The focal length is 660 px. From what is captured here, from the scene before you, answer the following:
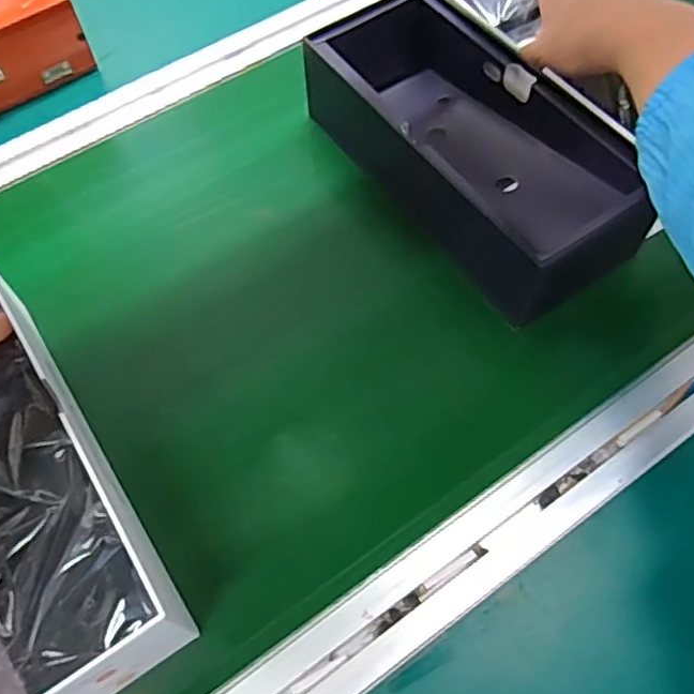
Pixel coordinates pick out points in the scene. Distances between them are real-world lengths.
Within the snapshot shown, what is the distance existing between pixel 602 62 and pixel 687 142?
0.372 feet

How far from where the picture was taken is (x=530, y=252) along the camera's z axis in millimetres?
381

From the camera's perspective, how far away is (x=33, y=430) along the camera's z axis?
35.9cm

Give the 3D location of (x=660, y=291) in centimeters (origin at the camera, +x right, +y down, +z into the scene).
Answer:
(20.6, -3.6, 44.1)

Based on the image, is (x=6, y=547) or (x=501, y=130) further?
(x=501, y=130)

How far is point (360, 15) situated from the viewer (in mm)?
506

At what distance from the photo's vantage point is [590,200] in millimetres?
429

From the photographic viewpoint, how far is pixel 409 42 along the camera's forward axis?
55.3cm

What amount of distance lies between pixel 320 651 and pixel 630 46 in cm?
40.2

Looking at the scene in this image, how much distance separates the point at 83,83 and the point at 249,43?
0.15 metres

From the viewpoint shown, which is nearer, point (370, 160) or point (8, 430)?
point (8, 430)

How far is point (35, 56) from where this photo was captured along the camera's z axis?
0.53m

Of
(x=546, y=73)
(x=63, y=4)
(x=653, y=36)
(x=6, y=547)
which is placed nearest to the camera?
(x=6, y=547)

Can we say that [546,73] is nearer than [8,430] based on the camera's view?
No

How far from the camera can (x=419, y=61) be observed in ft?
1.84

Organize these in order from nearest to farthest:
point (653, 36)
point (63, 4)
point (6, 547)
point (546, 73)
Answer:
point (6, 547) < point (653, 36) < point (546, 73) < point (63, 4)

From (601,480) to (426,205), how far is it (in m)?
0.21

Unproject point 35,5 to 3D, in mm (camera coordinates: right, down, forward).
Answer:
(-246, -269, 513)

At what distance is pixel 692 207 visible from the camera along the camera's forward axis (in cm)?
34.4

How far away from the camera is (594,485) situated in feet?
1.27

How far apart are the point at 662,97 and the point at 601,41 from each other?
8.1cm

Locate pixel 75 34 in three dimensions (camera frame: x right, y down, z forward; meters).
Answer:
(-0.225, -0.257, 0.538)

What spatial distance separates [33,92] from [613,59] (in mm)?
448
